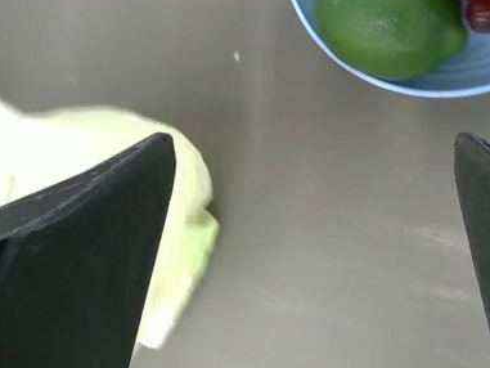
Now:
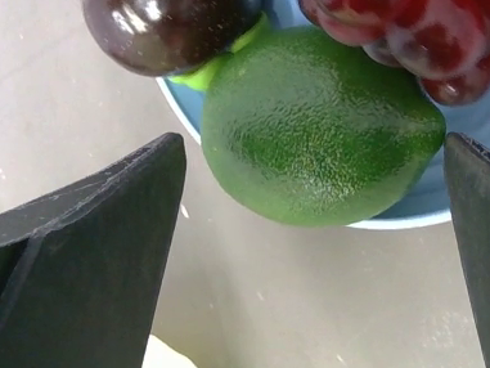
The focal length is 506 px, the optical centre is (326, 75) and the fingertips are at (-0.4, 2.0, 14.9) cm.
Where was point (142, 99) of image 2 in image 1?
out of view
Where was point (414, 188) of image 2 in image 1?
[434, 70]
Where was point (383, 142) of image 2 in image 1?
[433, 33]
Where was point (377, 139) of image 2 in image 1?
[430, 30]
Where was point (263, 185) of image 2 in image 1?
[350, 31]
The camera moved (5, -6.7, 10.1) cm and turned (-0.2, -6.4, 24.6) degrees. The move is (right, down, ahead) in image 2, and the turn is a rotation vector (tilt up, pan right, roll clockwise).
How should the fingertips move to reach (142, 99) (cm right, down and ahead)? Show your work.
Same point in image 1: out of view, so can't triangulate
Depth by eye: about 27.0 cm
Right of the camera = (x - centre x) * depth / focal length = (142 - 326) * 27.0 / 506 = -9.8 cm
Down from the camera = (y - centre y) * depth / focal length = (99 - 75) * 27.0 / 506 = 1.3 cm
Offset = (right, down, depth) - fingertips = (-9.8, 1.3, 27.0) - (-0.4, 2.0, 14.9) = (-9.4, -0.7, 12.1) cm
Between the fingers? no
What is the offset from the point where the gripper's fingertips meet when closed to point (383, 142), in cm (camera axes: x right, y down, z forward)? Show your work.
Same point in image 1: (433, 33)
Lens distortion: small
With the camera's turn undone = (433, 33) rotated by (0.2, 6.4, -24.6) degrees = (463, -24)
Parallax in y = -24 - 142 = -166 px
Pixels from centre = -24 - 75 = -99 px
Depth = (focal length * move down - pixels from centre * move ahead) / parallax = (506 * (-6.7) - (-99) * 10.1) / (-166) = (-3390.2 - (-999.9)) / (-166) = -2390.3 / (-166) = 14.4 cm
Right of the camera = (x - centre x) * depth / focal length = (383 - 326) * 14.4 / 506 = 1.6 cm
Down from the camera = (y - centre y) * depth / focal length = (142 - 75) * 14.4 / 506 = 1.9 cm
Offset = (right, down, depth) - fingertips = (1.6, 1.9, 14.4) - (-0.4, 2.0, 14.9) = (2.0, -0.1, -0.5) cm
Between the fingers? yes
